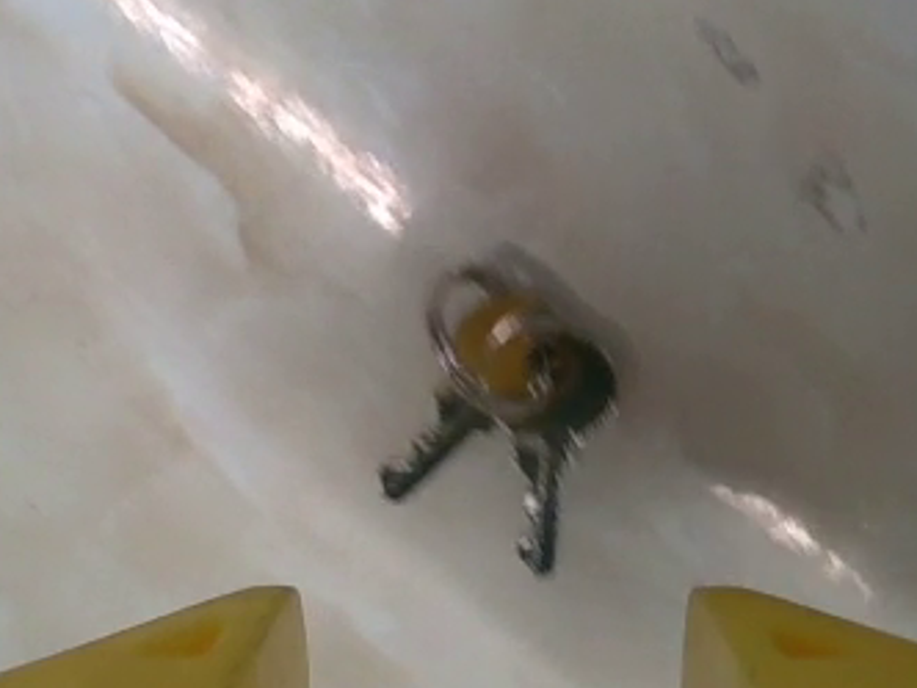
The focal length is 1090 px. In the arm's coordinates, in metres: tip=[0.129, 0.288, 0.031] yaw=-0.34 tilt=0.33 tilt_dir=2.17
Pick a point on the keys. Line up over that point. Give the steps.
Keys: pixel (501, 379)
Spot straight below the gripper: (553, 506)
Offset right in the image ≈ -0.004 m
Offset up in the image ≈ 0.015 m
Image right, in the arm's axes = (cos(yaw), sin(yaw)) = (cos(-0.34), sin(-0.34)) = (0.943, -0.333)
Image up, in the arm's axes = (-sin(yaw), cos(yaw)) = (0.333, 0.943)
Move = offset right · image right + offset up · image up = -0.004 · (0.943, -0.333) + 0.015 · (0.333, 0.943) = (0.001, 0.015) m
Target = tip + move = (0.129, 0.288) + (0.001, 0.015) = (0.130, 0.303) m
Length of the move = √(0.001² + 0.015²) = 0.015 m
Lined up already (within 0.02 m)? 0.015 < 0.02, so yes
